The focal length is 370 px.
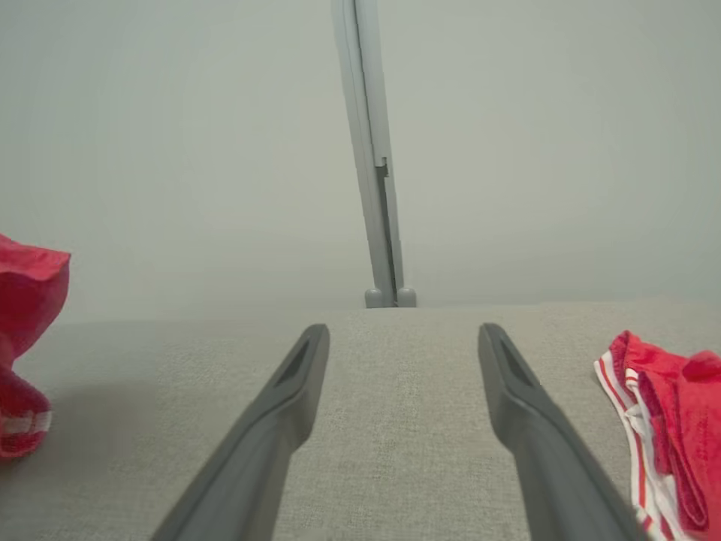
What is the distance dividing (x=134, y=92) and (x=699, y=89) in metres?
0.97

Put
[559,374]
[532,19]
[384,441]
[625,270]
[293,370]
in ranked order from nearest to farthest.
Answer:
1. [293,370]
2. [384,441]
3. [559,374]
4. [532,19]
5. [625,270]

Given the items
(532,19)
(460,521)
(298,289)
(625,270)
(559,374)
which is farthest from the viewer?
(298,289)

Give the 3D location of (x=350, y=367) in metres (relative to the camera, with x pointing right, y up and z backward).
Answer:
(-0.011, -0.092, -0.350)

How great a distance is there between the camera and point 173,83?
72.3cm

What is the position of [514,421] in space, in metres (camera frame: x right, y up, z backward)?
(0.032, -0.032, -0.073)

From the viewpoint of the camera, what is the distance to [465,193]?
0.69 m

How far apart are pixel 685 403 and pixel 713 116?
1.982 feet

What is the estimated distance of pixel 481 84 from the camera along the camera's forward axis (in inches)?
24.02

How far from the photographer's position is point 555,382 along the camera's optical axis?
0.29 metres

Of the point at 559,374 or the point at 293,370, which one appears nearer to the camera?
the point at 293,370

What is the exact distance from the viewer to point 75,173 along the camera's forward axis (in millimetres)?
847

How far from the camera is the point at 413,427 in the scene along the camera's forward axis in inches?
10.55

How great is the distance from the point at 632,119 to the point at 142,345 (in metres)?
0.79

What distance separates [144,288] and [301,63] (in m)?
0.65

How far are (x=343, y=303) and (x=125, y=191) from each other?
0.52 m

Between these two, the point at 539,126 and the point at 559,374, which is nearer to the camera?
the point at 559,374

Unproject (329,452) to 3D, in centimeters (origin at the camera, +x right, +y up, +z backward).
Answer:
(-2.3, -13.0, -25.9)

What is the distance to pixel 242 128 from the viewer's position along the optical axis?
73.0 cm

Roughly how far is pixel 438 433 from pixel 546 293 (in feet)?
1.89

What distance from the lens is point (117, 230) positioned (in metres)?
0.89

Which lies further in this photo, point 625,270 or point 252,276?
point 252,276

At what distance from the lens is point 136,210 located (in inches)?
33.72
